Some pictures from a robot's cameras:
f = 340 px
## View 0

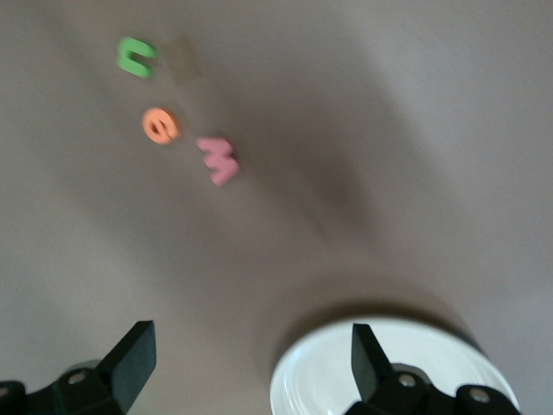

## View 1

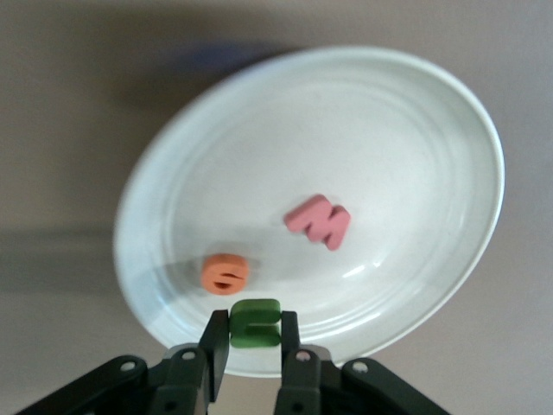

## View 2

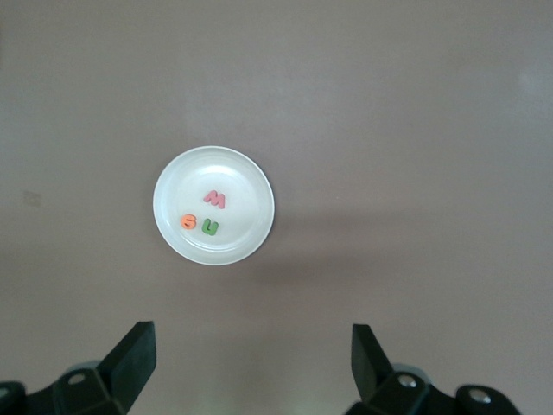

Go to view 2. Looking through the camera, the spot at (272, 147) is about 555 mm away.
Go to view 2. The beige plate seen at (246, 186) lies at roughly 560 mm from the camera.
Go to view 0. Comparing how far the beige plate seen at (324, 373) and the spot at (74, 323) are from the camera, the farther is the spot at (74, 323).
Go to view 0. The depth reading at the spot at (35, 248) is 334 mm.
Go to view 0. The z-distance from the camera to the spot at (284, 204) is 259 mm.
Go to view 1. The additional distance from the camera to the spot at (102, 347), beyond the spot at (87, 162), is 60 mm.
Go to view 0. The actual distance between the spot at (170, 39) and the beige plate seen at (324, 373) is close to 298 mm.
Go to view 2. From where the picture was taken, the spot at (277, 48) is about 530 mm away.
